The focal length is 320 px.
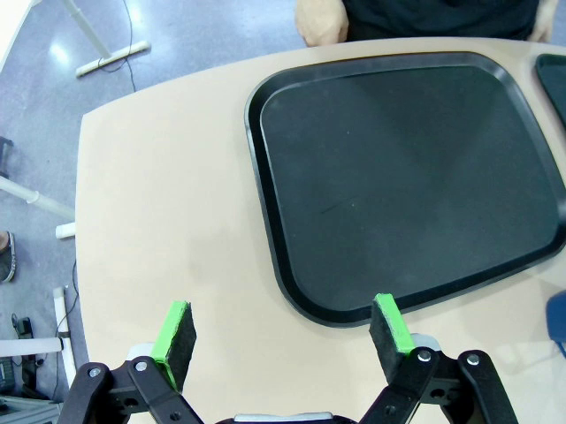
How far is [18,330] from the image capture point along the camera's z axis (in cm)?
108.2

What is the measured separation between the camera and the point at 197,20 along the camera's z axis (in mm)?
1498

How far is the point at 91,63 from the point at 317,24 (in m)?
1.701

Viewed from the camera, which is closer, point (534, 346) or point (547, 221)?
point (534, 346)

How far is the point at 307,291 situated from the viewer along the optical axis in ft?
0.897

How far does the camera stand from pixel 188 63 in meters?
1.415

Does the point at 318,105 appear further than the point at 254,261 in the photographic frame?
Yes

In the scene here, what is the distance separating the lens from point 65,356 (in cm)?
109.9

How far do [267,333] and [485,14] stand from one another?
48.8 cm

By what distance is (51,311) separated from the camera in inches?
45.95

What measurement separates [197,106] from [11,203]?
1.743 meters

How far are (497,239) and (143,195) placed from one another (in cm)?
36.5

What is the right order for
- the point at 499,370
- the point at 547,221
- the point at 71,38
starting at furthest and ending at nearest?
1. the point at 71,38
2. the point at 547,221
3. the point at 499,370

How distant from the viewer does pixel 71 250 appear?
1229 millimetres

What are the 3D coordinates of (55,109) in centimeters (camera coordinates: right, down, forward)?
(-132.0, -62.4, 145.6)

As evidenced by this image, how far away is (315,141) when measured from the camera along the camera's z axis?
0.309 m

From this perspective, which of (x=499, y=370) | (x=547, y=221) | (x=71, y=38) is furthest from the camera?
(x=71, y=38)

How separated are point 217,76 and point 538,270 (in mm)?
421

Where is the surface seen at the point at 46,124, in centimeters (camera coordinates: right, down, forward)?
(-136.2, -53.8, 143.7)

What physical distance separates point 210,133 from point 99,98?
1.518 meters

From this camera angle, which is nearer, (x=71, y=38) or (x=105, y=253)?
(x=105, y=253)

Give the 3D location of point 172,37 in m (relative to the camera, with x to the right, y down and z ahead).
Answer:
(-0.596, -0.978, 1.483)

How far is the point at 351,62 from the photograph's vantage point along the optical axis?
324 mm
